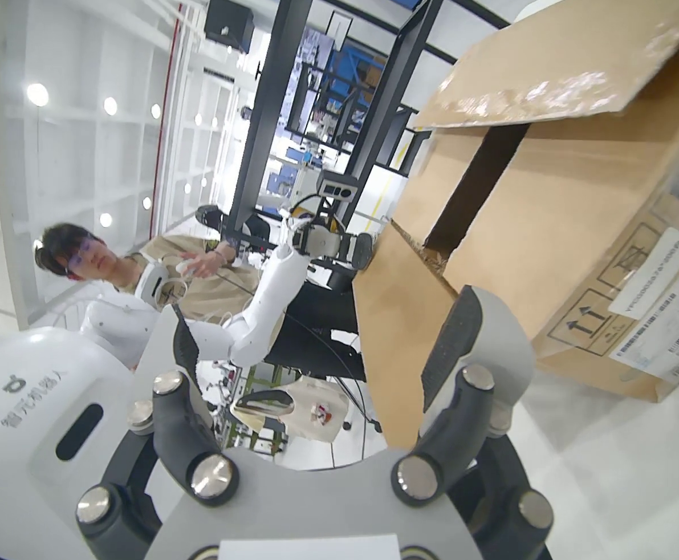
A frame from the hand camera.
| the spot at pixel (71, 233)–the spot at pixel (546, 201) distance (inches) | 50 |
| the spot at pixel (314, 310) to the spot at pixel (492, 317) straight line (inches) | 41 |
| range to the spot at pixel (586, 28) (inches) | 6 |
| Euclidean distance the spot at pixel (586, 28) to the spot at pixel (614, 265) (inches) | 6 |
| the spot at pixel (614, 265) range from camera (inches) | 5 |
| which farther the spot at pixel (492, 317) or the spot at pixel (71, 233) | spot at pixel (71, 233) |
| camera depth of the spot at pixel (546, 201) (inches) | 7 |
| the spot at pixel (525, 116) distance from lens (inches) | 7 |
